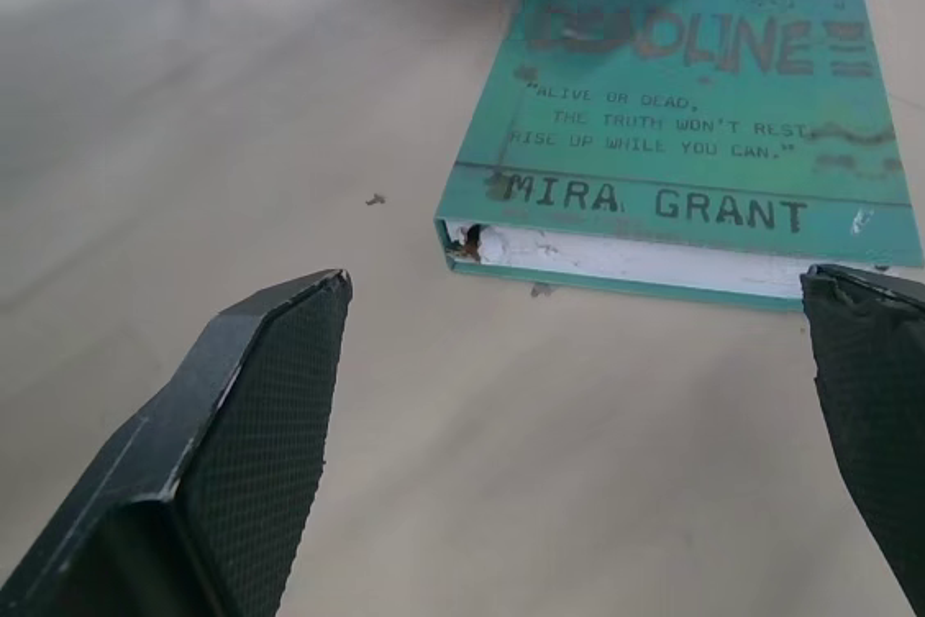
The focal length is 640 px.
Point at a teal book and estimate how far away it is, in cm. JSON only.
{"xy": [683, 137], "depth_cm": 23.7}
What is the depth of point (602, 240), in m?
0.21
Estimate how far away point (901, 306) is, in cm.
7.6
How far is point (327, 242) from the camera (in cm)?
25.9
